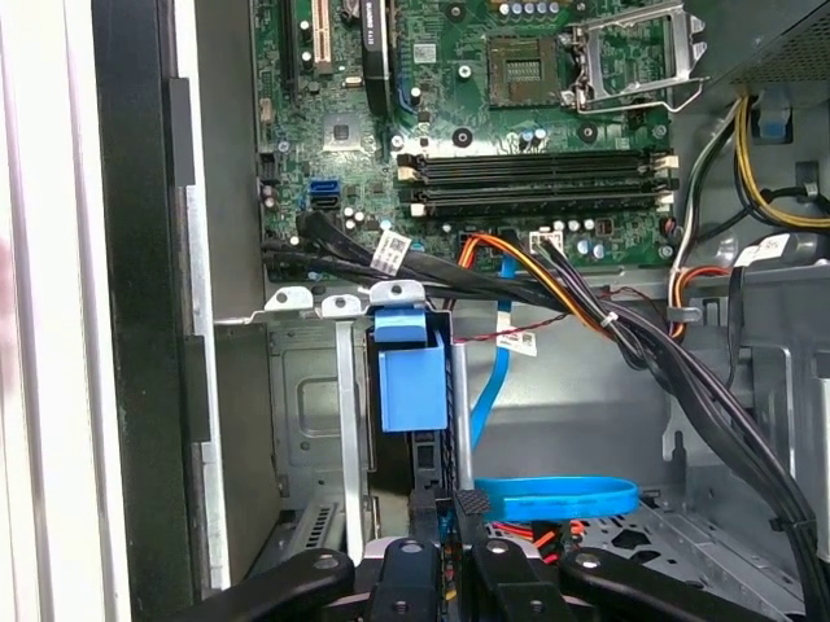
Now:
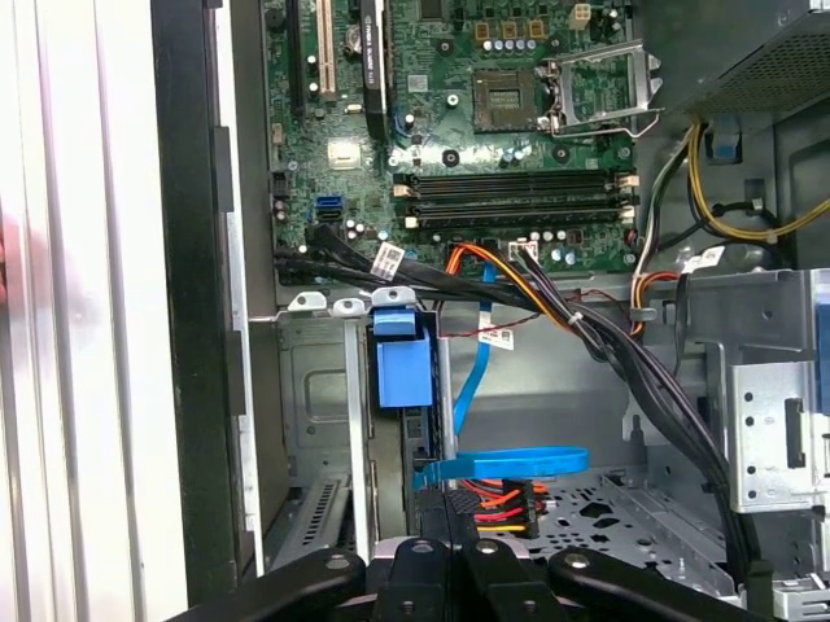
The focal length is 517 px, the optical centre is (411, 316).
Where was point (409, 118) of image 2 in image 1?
[415, 92]
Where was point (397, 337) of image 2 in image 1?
[404, 344]
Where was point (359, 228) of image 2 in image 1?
[359, 217]
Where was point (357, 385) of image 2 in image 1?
[352, 397]
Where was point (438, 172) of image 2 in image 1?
[449, 154]
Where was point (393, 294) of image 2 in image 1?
[396, 290]
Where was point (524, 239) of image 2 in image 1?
[547, 228]
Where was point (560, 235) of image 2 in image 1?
[588, 224]
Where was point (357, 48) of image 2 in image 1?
[355, 11]
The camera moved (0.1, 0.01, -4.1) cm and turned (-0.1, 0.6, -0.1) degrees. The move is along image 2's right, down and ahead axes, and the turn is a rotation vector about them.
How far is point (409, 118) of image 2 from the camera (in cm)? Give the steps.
In image 1: (415, 92)
Lens distortion: small
With the camera's turn undone = (415, 92) rotated by (0.1, -0.6, 0.1) degrees = (410, 91)
Parallax in y = 91 - 118 = -27 px
Pixels from centre = 91 - 316 = -225 px
Depth = (focal length · move down - pixels from centre · move ahead) / parallax = (517 · 0.01 - (-225) · (-4.1)) / (-27) = (5.17 - 922.5) / (-27) = -917.33 / (-27) = 34.0 cm
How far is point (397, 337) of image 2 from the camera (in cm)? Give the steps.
In image 1: (404, 344)
Lens distortion: small
With the camera's turn undone = (404, 344) rotated by (0.1, -0.6, 0.1) degrees = (399, 343)
Parallax in y = 343 - 337 = 6 px, too small to triangulate
Depth ≈ 20.5 cm
